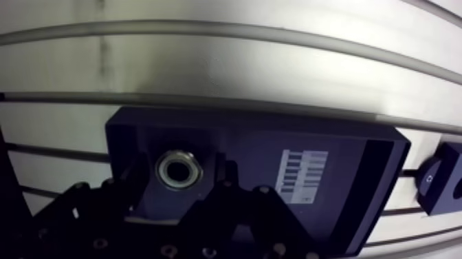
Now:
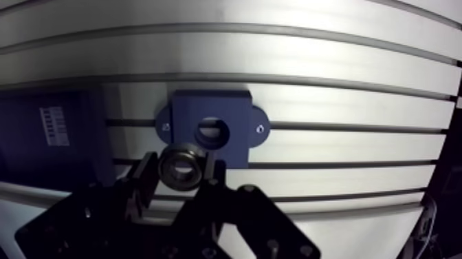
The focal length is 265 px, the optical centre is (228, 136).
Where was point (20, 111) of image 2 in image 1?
[230, 151]
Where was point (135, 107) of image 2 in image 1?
[408, 156]
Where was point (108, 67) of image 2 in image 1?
[404, 107]
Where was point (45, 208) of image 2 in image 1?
out of view
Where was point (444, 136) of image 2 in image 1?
out of view
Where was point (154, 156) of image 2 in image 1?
moved
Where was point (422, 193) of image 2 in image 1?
out of view
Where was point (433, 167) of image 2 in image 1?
out of view
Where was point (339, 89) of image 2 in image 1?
out of view
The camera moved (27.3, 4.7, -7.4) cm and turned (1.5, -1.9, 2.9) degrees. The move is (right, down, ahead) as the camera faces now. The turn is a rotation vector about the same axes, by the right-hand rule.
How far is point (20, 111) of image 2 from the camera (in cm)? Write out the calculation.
Match in image 1: (230, 151)
Lens distortion: too large to triangulate
Estimated depth ~ 25.8 cm
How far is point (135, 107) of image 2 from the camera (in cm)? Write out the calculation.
Match in image 1: (408, 156)
Lens distortion: too large to triangulate
Estimated depth ~ 26.9 cm
